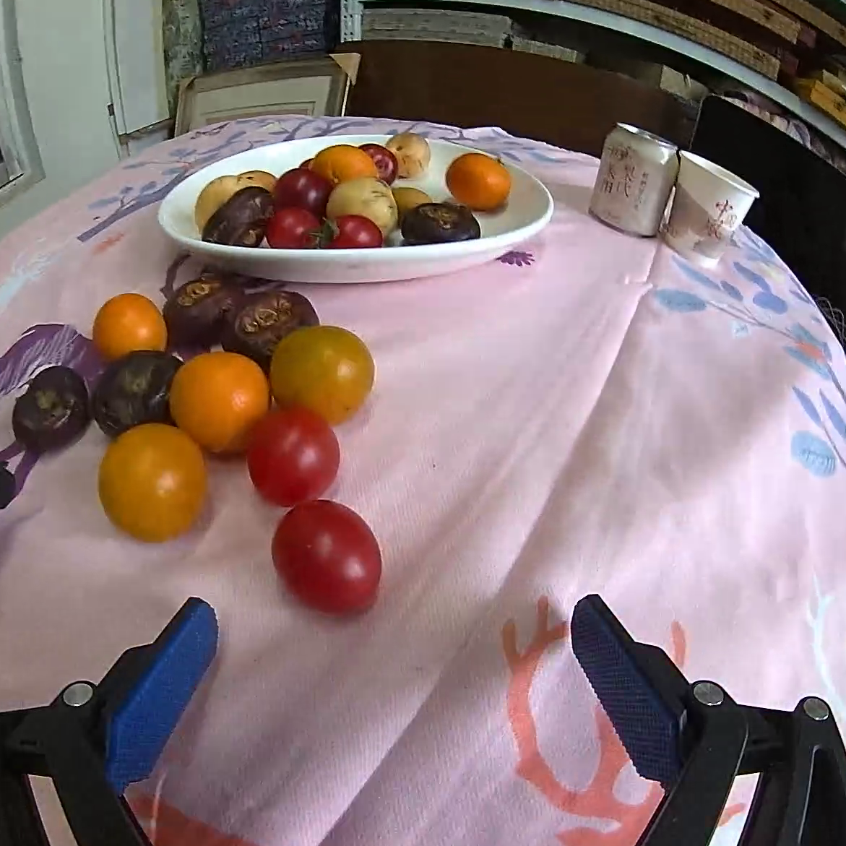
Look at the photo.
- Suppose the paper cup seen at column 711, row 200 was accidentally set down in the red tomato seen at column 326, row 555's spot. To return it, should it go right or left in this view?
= right
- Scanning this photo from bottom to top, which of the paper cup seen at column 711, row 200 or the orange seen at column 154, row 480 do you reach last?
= the paper cup
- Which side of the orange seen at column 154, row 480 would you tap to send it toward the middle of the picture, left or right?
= left
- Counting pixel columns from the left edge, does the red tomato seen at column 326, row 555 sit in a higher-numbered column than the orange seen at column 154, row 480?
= yes
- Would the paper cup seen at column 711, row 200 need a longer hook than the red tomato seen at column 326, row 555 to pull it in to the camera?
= yes
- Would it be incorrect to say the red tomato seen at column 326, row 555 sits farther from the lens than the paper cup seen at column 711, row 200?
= yes
